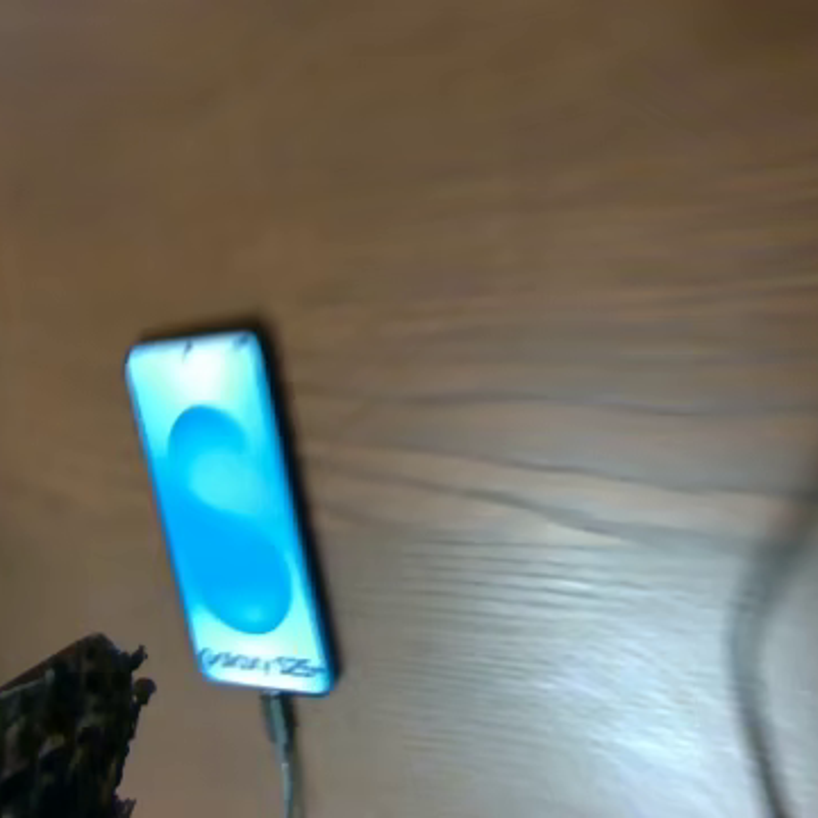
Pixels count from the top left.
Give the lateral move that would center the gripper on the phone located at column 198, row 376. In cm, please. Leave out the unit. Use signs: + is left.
11.0
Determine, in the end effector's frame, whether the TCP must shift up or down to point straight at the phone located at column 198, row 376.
down
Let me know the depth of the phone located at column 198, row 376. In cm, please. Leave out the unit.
29.8
